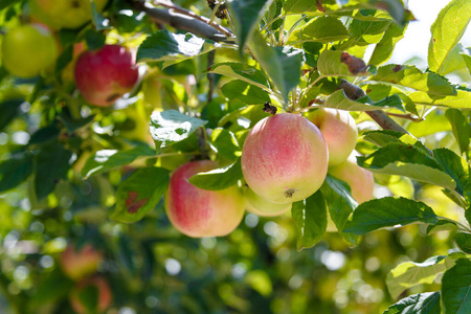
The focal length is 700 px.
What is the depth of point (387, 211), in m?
0.54
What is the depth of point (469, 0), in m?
0.59
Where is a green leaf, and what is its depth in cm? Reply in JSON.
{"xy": [407, 164], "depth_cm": 50.6}
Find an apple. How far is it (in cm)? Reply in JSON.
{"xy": [285, 158], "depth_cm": 54.6}
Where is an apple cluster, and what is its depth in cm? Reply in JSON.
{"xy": [272, 173], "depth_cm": 54.6}
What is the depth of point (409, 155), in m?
0.53
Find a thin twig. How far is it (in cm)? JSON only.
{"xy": [406, 116], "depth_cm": 64.7}
